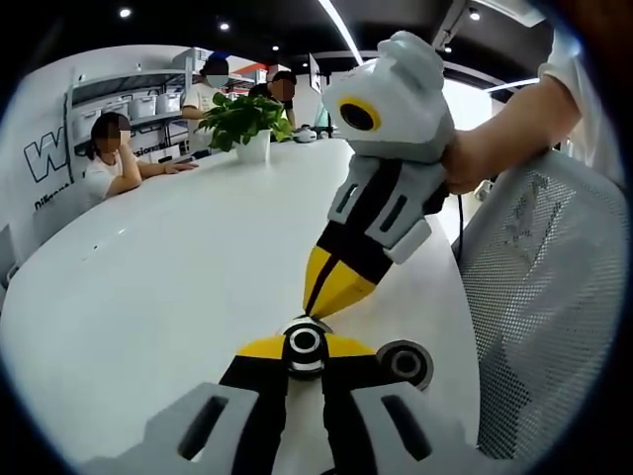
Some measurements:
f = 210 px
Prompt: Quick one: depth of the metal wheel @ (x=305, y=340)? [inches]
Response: 5 inches or so.

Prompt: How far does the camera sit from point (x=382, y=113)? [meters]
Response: I'd estimate 0.09 meters.

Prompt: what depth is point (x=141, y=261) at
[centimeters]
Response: It's about 22 centimeters away.

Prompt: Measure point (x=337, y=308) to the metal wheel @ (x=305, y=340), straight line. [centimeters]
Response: Looks like 3 centimeters.

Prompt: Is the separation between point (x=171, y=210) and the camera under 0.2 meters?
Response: no

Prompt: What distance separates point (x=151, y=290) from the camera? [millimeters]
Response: Around 176 millimeters.

